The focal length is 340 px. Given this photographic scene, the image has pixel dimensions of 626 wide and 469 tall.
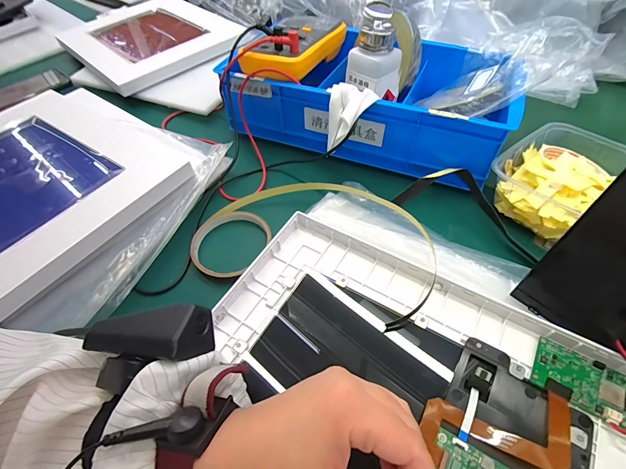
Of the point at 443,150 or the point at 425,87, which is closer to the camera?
the point at 443,150

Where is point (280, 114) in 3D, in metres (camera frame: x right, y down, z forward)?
(-0.041, -0.152, 0.426)

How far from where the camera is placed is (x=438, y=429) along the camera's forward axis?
0.228 meters

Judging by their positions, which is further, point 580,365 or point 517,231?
point 517,231

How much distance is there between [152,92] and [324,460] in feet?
1.923

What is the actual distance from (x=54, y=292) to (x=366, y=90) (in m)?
0.368

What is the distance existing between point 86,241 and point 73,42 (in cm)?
55.3

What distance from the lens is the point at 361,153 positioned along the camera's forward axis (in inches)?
15.75

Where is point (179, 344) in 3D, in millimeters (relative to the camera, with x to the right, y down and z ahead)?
(-68, 56, 171)

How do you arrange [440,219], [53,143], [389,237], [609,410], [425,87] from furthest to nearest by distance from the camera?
[425,87], [53,143], [440,219], [389,237], [609,410]

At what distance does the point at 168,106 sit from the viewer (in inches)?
21.35

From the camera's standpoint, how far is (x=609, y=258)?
228 mm

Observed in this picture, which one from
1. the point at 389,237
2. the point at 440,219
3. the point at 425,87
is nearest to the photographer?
the point at 389,237

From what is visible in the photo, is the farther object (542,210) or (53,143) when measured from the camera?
(53,143)

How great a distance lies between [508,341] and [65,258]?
0.386m

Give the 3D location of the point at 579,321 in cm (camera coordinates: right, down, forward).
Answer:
(20.4, 6.7, 25.8)

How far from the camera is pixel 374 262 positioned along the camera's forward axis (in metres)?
0.320

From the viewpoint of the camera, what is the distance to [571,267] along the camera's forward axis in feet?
0.807

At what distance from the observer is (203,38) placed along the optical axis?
24.33 inches

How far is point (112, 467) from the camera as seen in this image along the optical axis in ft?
0.471

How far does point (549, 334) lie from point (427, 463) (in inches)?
7.16

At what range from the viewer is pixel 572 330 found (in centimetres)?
26.4

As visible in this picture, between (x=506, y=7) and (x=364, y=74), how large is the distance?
377 millimetres
